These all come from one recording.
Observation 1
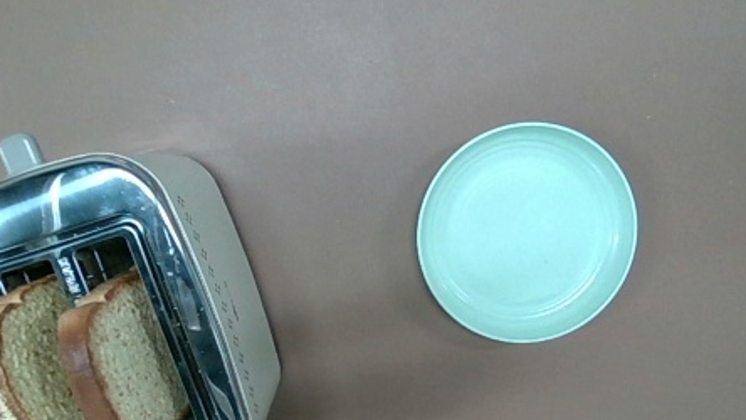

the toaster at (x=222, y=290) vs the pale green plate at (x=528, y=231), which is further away The pale green plate.
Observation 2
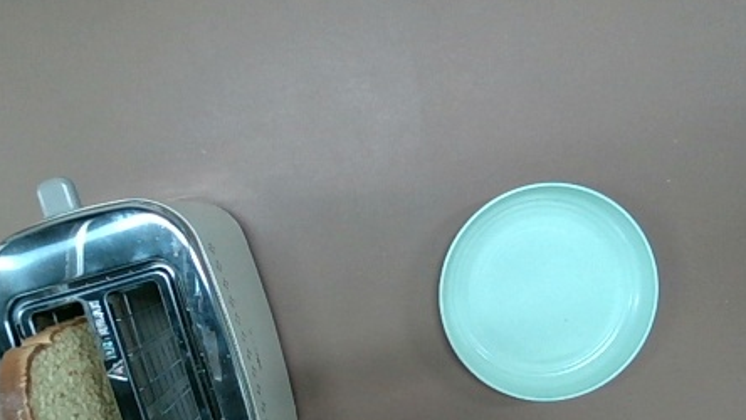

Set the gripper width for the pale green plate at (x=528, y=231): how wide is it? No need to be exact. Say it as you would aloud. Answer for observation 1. Twenty centimetres.
